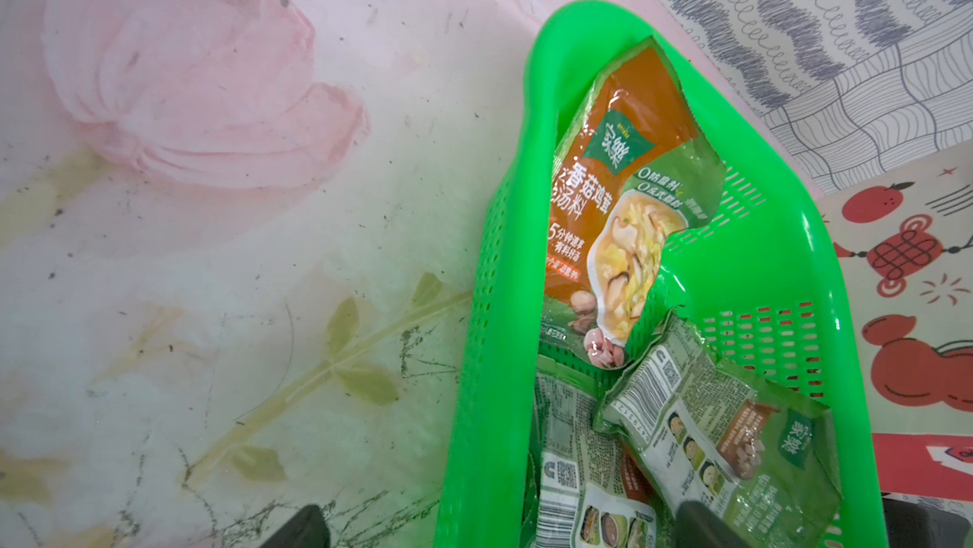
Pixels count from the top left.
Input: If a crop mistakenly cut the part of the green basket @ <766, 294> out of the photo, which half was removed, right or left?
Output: Right
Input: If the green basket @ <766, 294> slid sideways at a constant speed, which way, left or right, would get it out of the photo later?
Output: Left
